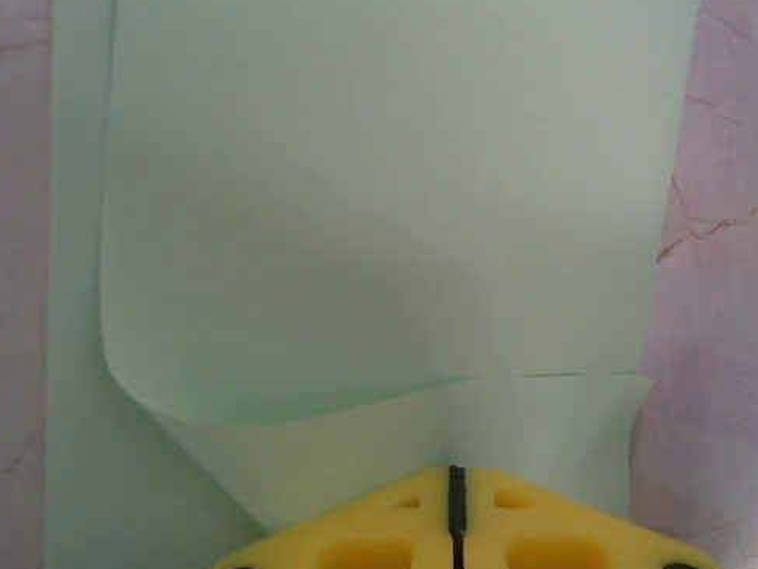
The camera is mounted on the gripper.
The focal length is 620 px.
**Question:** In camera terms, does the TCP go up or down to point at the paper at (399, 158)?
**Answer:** up

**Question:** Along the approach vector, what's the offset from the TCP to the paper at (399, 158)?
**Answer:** 11 millimetres

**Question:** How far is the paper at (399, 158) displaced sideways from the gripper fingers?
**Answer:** left by 8 millimetres

